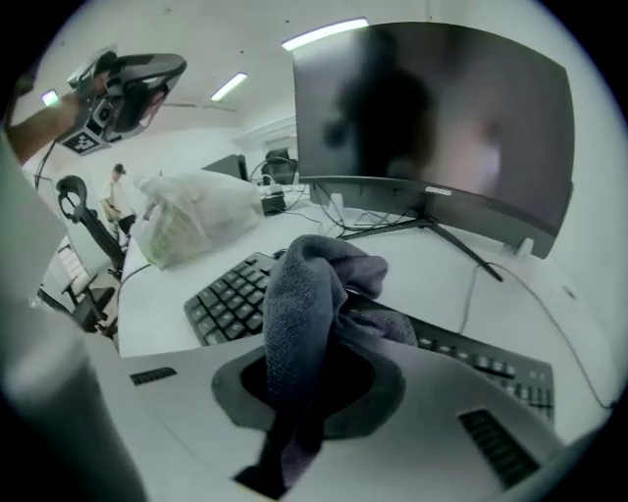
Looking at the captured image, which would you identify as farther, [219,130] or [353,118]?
[219,130]

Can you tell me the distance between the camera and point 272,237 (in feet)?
1.040

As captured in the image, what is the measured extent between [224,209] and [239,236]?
0.077 m

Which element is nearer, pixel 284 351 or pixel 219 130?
pixel 284 351

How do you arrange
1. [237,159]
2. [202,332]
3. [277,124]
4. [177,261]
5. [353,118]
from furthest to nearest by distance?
[277,124] → [237,159] → [177,261] → [353,118] → [202,332]

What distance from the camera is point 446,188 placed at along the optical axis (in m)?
0.188

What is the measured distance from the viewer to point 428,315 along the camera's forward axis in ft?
0.437

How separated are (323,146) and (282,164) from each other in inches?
58.17

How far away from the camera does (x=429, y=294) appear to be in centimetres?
15.6

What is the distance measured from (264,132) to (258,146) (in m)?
0.501

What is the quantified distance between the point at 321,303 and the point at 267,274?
0.400 ft

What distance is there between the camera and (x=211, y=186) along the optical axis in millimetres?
253

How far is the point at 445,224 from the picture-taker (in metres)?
0.304

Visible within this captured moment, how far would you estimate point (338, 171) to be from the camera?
0.280 metres

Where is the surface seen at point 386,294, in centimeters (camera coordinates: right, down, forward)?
(8.6, 5.0, 16.6)

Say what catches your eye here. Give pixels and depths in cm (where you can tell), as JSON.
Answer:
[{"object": "dark curved monitor", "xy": [432, 118]}, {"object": "black keyboard", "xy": [228, 294], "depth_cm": 15.3}, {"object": "grey-blue cloth", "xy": [312, 294], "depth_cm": 7.4}, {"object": "full plastic bag", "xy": [191, 221], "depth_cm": 22.4}, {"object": "white desk", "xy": [422, 270], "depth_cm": 19.4}, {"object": "thin cable", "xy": [471, 290]}]

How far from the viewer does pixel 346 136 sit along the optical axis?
9.22 inches

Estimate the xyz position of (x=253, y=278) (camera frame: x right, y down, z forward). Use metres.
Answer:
(-0.075, 0.031, 0.171)
